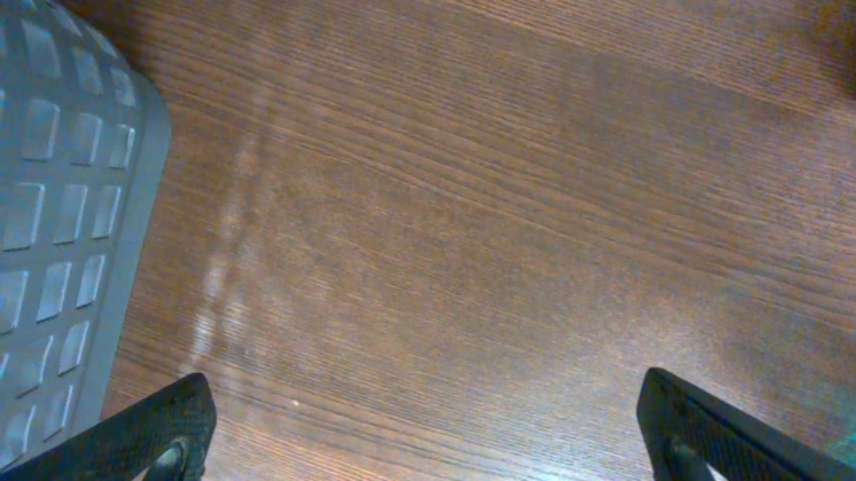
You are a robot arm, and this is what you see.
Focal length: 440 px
TCP correction for the grey perforated plastic basket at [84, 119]: left: 0.147 meters, up: 0.038 meters
the grey perforated plastic basket along-axis distance ahead of gripper: 0.117 meters
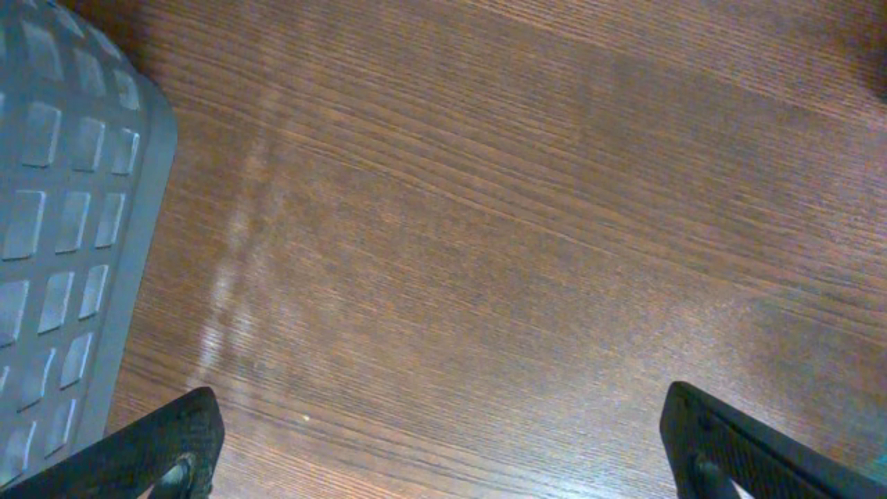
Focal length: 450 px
TCP correction for the grey perforated plastic basket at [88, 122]: left: 0.146 meters, up: 0.039 meters
the grey perforated plastic basket along-axis distance ahead of gripper: 0.117 meters
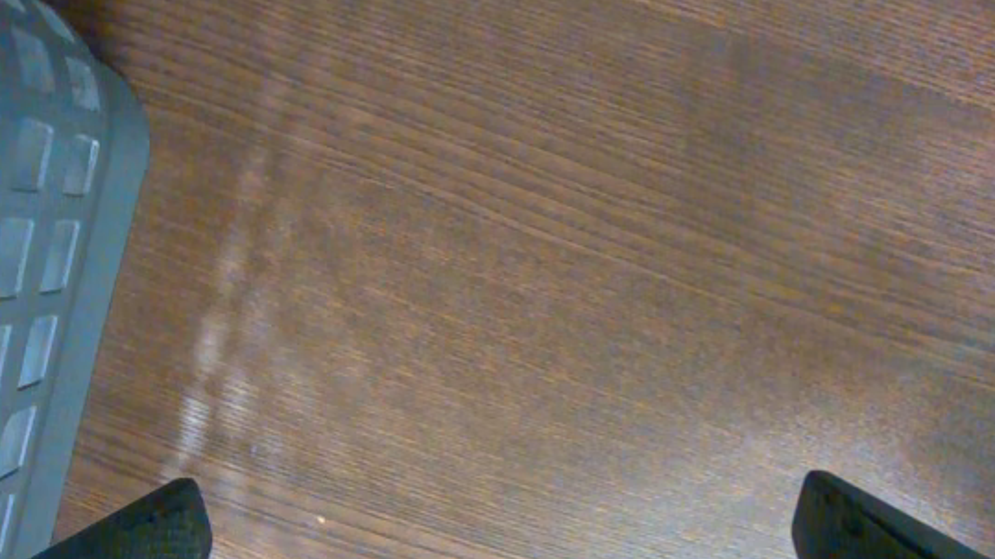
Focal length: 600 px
TCP correction for the grey perforated plastic basket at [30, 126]: left: 0.146 meters, up: 0.039 meters
the grey perforated plastic basket along-axis distance ahead of gripper: 0.117 meters
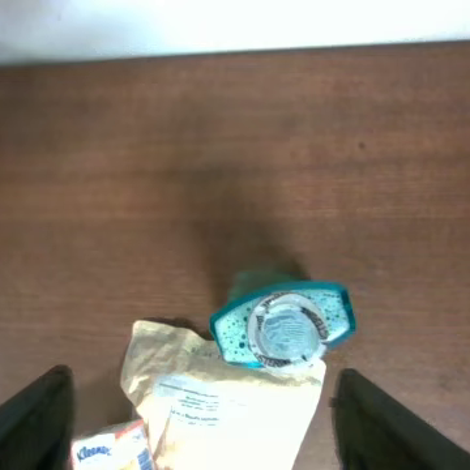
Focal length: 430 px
TCP correction for the beige pouch: right: 0.017 meters, down: 0.165 meters
the beige pouch along-axis distance ahead of gripper: 0.144 meters
